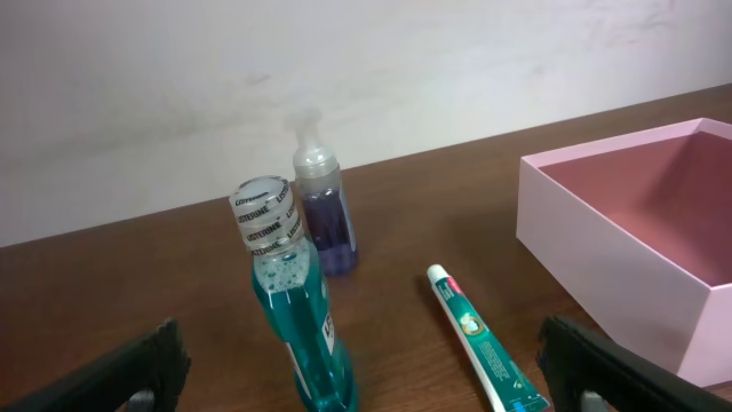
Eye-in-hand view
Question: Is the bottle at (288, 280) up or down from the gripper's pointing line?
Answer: down

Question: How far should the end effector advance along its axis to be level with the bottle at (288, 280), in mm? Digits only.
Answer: 79

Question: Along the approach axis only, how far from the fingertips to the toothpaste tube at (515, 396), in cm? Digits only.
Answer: 8.9

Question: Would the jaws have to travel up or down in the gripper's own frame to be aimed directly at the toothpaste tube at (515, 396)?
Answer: down

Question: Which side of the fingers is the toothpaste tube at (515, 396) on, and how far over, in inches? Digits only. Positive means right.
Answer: +3.8

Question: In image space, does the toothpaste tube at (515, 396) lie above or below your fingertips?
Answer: below

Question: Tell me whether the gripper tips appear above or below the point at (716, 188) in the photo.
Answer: below

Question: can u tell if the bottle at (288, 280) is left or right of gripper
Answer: left

